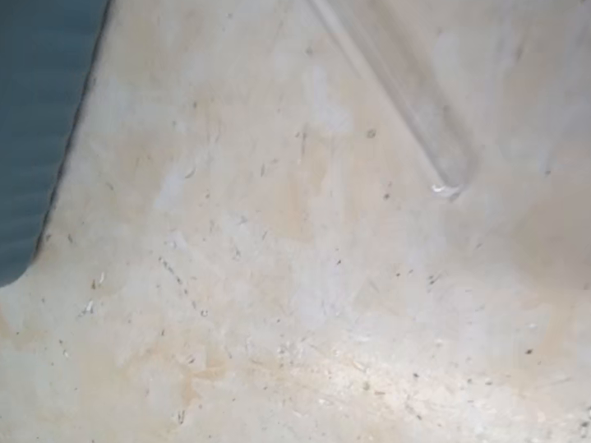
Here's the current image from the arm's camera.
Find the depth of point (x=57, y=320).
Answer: That's 329 mm.
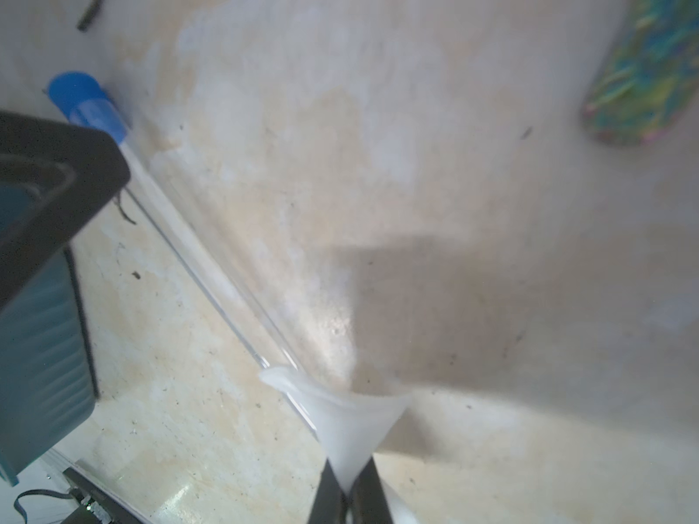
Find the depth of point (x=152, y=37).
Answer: That's 100 mm.
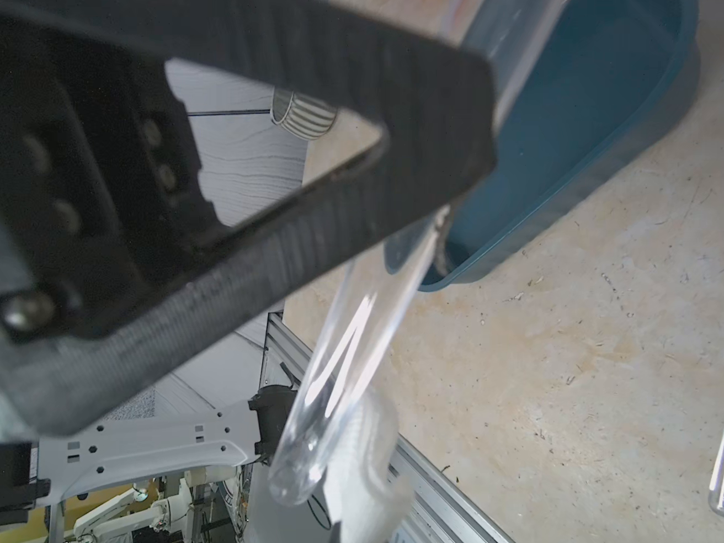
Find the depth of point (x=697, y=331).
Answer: That's 226 mm.
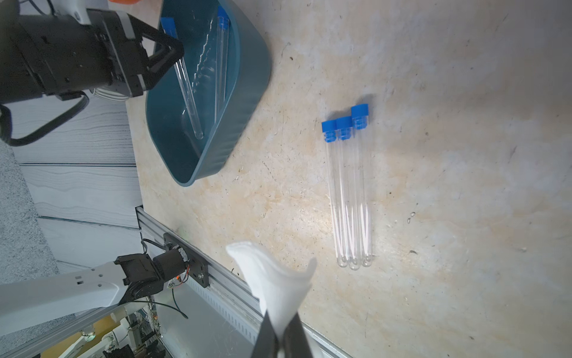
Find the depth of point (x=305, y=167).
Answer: That's 254 mm.
